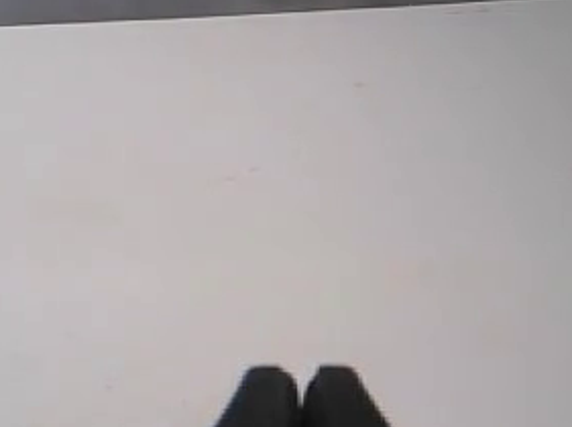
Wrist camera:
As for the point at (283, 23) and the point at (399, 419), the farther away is the point at (283, 23).
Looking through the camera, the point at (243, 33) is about 661 millimeters away.
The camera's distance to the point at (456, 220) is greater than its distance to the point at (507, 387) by 93 millimeters.
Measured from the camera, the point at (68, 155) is 538 millimeters away.
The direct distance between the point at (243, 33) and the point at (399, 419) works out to 362 millimeters.
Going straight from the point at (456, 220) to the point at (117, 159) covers 184 millimeters.
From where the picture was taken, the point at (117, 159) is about 531 millimeters away.
